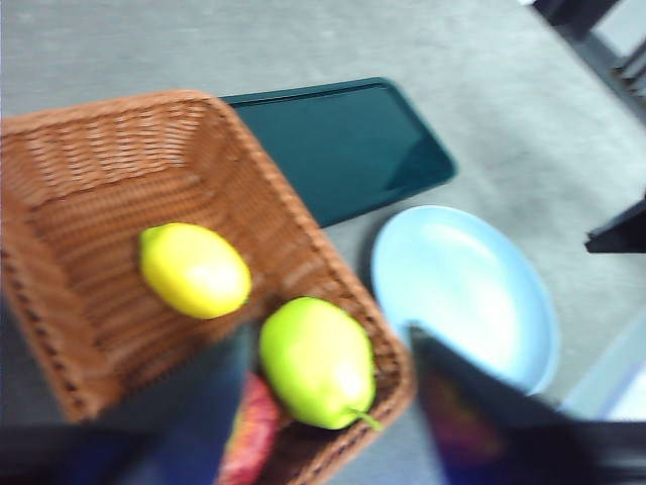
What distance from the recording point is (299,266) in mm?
356

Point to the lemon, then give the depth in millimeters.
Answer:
(194, 271), 298 millimeters

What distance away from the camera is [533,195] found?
23.56 inches

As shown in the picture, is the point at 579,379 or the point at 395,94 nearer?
the point at 579,379

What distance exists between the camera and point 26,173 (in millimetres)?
318

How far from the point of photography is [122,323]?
12.44 inches

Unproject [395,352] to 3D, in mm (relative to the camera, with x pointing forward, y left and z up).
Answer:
(322, -45, -77)

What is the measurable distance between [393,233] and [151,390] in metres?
0.385

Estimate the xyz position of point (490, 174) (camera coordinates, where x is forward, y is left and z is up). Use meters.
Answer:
(0.585, -0.203, 0.088)

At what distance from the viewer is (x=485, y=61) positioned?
2.398 ft

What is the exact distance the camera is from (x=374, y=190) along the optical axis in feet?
1.582

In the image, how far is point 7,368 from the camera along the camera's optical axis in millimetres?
285

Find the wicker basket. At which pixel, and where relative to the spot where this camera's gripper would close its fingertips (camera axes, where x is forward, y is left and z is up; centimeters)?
[91, 152], offset (21.1, 17.8, 9.5)

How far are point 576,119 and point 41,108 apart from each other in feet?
2.452

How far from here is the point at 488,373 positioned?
0.276 feet

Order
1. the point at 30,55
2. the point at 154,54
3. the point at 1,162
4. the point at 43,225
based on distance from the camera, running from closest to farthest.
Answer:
the point at 1,162 < the point at 43,225 < the point at 30,55 < the point at 154,54

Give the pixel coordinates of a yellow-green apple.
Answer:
(316, 361)

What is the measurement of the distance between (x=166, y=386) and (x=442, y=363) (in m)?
0.050

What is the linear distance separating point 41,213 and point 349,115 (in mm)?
328

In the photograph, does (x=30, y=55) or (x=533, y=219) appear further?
(x=533, y=219)
